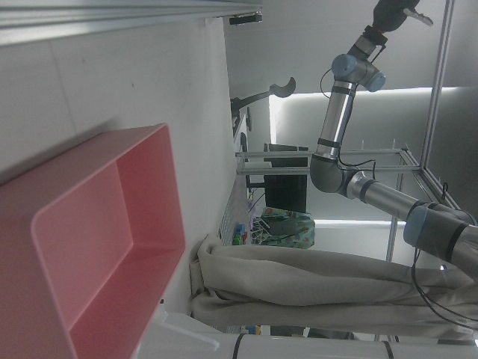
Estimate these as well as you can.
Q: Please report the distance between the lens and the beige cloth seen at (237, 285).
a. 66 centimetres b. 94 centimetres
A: b
